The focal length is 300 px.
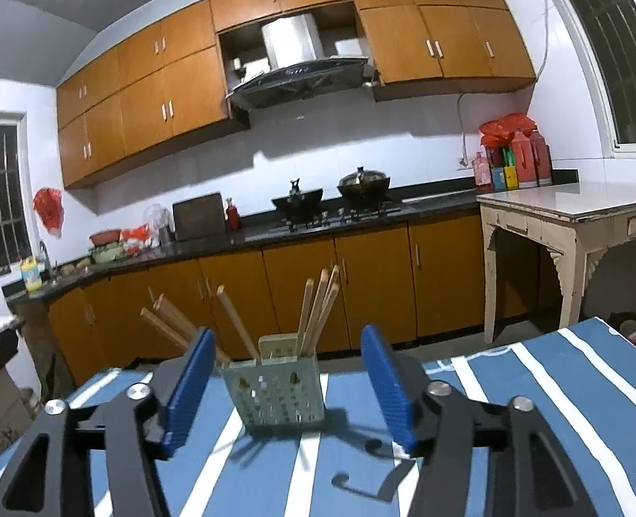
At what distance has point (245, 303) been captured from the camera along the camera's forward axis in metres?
1.685

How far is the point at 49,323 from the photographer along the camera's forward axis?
119.2 centimetres

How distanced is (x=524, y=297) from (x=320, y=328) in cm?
172.8

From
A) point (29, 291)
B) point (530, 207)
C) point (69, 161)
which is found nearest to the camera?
point (530, 207)

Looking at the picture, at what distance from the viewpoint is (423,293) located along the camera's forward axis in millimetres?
1580

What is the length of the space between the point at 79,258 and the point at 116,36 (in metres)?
1.925

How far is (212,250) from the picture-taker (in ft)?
5.339

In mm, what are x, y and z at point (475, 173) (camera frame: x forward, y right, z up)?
(1871, 1118, 582)

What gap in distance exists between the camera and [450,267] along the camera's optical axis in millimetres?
1528

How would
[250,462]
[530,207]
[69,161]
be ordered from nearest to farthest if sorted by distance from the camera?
[250,462] < [530,207] < [69,161]

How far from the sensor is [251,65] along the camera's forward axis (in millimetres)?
1880

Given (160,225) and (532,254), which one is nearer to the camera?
(532,254)

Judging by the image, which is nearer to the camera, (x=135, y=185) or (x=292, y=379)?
(x=292, y=379)

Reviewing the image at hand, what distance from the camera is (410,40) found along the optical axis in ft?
4.668

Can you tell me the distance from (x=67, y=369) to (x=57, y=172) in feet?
5.527

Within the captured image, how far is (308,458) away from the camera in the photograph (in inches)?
14.14

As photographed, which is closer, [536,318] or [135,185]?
[536,318]

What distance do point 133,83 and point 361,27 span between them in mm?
1625

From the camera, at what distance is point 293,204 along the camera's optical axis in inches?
67.10

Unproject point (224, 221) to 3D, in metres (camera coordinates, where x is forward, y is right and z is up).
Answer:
(2.135, -0.677, 0.268)

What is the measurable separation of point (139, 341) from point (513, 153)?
9.461 feet

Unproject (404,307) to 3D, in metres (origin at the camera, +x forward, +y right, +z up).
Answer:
(1.610, 0.476, -0.267)

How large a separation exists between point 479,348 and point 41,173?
11.013 ft
